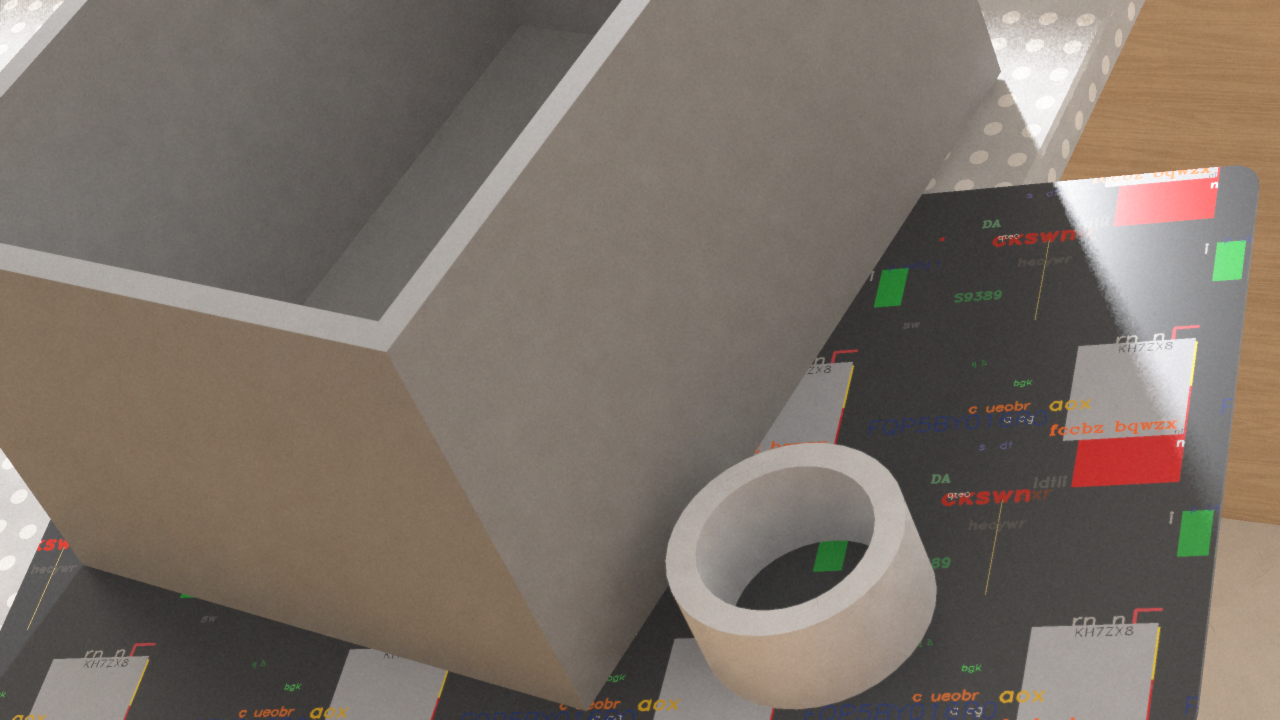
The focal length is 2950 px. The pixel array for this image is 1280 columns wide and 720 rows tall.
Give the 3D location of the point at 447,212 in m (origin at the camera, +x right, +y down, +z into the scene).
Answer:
(-0.097, -0.075, 1.493)

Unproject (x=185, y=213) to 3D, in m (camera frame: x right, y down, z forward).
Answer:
(-0.216, -0.069, 1.401)

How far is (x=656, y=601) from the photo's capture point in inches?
49.66

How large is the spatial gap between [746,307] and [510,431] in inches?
6.50

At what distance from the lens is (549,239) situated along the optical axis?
1157 millimetres

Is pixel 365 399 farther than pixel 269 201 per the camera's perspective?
No

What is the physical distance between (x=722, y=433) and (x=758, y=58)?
16.3cm

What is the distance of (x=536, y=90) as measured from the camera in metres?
1.539

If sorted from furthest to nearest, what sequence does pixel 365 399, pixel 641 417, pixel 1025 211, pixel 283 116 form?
pixel 283 116
pixel 1025 211
pixel 641 417
pixel 365 399

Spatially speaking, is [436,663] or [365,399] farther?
[436,663]

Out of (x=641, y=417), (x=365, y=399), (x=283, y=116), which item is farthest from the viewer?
(x=283, y=116)

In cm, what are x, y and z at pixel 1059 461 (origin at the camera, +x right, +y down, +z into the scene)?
(17.6, 4.3, 124.2)

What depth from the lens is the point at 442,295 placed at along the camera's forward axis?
1.109 metres

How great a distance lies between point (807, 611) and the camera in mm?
1165

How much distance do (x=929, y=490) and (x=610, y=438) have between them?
0.470 ft

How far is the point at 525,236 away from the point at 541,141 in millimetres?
37

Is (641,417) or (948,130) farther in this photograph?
(948,130)

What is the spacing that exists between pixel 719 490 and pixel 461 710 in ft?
0.483

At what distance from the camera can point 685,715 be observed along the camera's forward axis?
121.3 cm

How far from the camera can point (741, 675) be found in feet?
3.913

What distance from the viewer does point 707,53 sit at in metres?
1.224

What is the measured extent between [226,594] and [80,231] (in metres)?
0.178

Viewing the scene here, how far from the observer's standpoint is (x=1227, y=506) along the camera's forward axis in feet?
6.706
